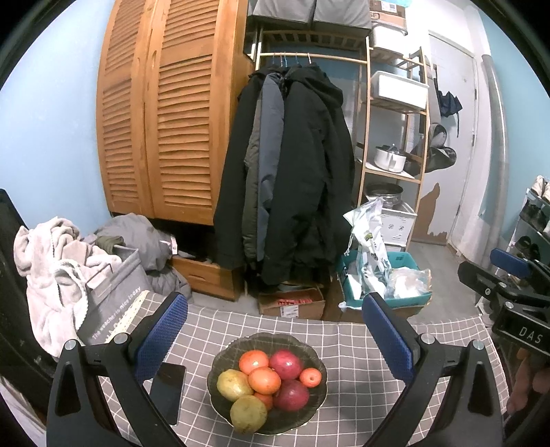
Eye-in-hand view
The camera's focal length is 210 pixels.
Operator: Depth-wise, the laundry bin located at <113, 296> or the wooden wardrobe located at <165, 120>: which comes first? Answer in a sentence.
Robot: Comparing how far the laundry bin located at <113, 296> and the wooden wardrobe located at <165, 120> are from the camera, the nearer is the laundry bin.
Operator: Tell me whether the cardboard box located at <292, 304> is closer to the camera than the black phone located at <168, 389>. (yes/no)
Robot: no
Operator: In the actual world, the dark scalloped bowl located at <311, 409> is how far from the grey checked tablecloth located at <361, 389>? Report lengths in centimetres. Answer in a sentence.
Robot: The real-world distance between the dark scalloped bowl located at <311, 409> and the grey checked tablecloth located at <361, 389> is approximately 13.1 cm.
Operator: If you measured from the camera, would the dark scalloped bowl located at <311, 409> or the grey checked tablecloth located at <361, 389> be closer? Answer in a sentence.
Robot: Of the dark scalloped bowl located at <311, 409> and the grey checked tablecloth located at <361, 389>, the shallower in depth is the dark scalloped bowl.
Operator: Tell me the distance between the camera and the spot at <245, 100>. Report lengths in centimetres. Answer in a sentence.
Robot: Seen from the camera, the spot at <245, 100> lies at a depth of 60.0 cm.
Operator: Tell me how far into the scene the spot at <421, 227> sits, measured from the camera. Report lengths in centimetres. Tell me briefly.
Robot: The spot at <421, 227> sits 160.1 cm from the camera.
